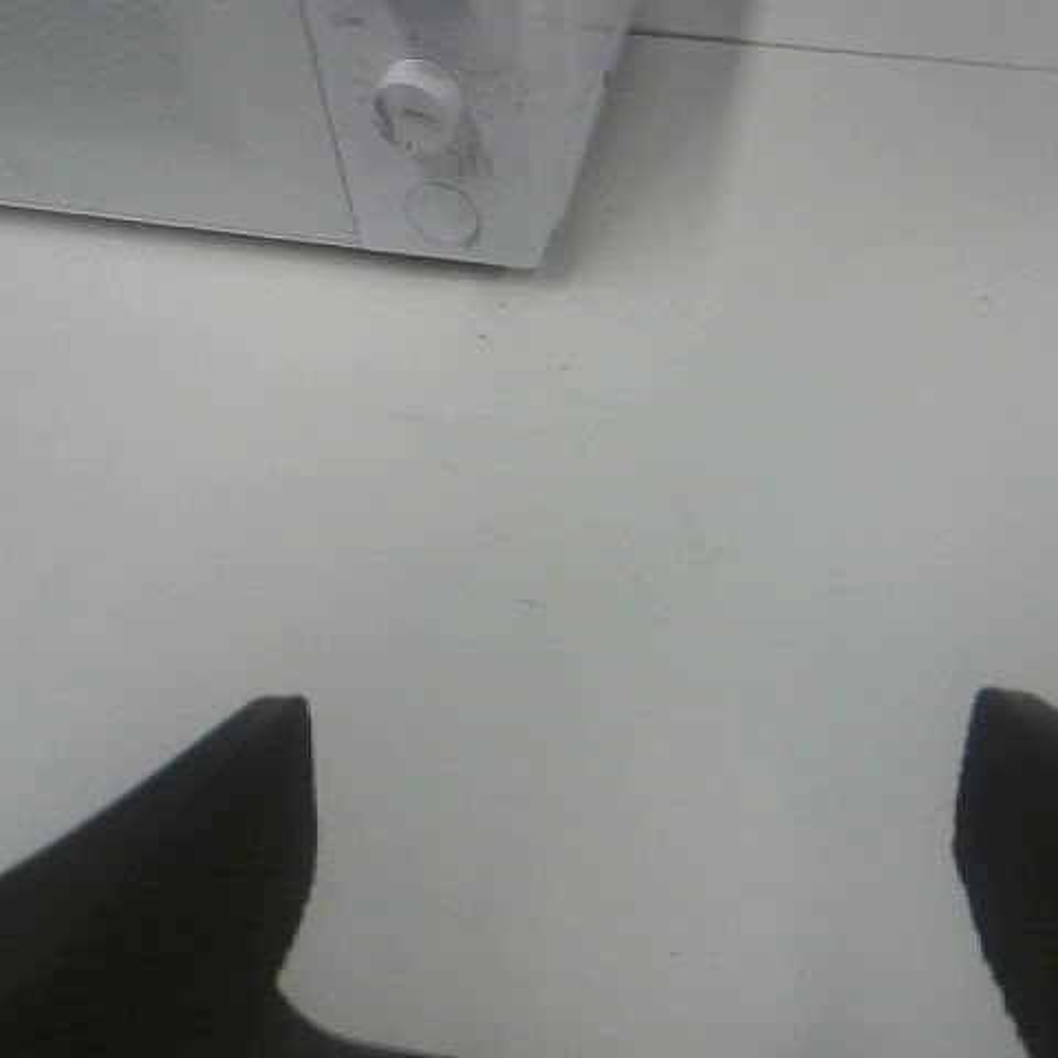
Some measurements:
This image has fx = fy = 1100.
Measured from the camera, the microwave is 18.6 inches away.
The round white push button at [441, 210] is approximately 1.4 inches in width.
Measured from the camera, the round white push button at [441, 210] is 20.8 inches away.
